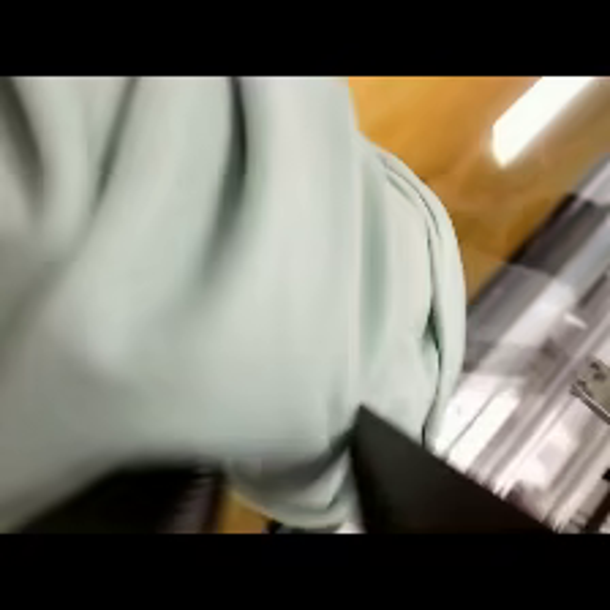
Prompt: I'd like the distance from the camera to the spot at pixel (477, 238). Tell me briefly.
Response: It's 44.4 centimetres away.

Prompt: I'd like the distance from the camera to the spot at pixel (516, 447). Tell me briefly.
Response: It's 52.2 centimetres away.

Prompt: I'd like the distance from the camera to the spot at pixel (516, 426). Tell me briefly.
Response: It's 52.9 centimetres away.

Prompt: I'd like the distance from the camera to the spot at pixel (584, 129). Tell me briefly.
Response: It's 48.1 centimetres away.

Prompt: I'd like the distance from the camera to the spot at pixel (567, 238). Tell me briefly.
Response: It's 50.9 centimetres away.

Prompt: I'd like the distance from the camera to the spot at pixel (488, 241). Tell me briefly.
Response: It's 45.3 centimetres away.

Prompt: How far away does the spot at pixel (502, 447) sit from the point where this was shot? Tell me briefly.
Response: Close to 52.4 centimetres.

